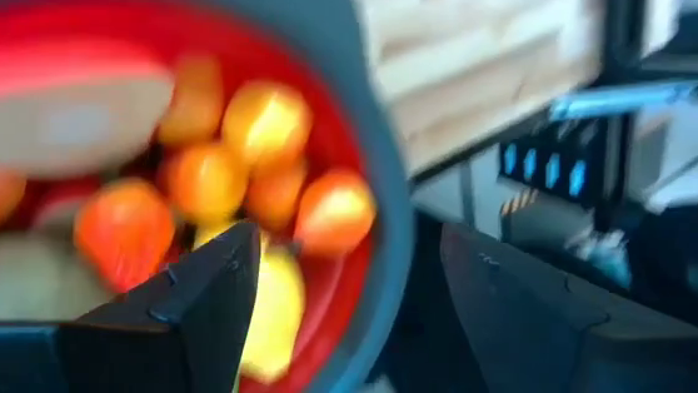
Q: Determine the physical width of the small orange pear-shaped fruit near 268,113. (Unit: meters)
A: about 0.031 meters
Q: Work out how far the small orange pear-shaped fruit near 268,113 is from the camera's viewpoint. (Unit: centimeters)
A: about 14.1 centimeters
